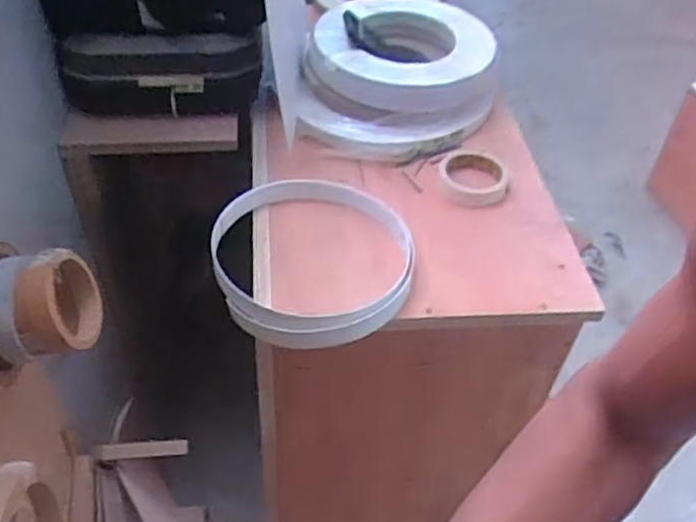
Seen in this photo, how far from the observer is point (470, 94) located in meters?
1.025

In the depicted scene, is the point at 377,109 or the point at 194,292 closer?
the point at 377,109

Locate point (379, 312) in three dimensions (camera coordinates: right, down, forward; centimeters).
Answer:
(3.5, 5.6, 73.8)

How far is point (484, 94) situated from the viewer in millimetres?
1045

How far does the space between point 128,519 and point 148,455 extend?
0.298ft

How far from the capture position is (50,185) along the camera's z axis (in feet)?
3.212

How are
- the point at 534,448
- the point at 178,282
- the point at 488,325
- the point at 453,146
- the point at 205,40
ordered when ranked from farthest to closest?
the point at 178,282 → the point at 453,146 → the point at 205,40 → the point at 488,325 → the point at 534,448

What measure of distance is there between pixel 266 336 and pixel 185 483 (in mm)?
865

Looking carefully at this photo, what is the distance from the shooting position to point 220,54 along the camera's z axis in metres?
0.937

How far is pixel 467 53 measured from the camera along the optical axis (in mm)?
1047

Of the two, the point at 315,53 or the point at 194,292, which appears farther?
the point at 194,292

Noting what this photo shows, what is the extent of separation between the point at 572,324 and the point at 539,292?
0.170ft

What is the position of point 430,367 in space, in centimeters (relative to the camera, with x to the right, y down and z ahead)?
(10.2, 13.3, 84.5)

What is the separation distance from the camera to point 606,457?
1.517ft

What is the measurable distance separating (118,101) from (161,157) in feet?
0.360

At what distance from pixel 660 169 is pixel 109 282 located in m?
2.101

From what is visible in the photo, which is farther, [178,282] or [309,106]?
[178,282]

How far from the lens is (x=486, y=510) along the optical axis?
17.53 inches

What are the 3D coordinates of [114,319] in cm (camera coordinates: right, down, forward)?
(-44.2, 11.0, 125.4)

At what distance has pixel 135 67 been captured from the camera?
94.6 cm

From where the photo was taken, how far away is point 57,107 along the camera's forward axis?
91.8 centimetres

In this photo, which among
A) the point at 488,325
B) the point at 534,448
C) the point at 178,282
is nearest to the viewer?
the point at 534,448

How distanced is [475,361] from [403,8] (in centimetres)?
63.9
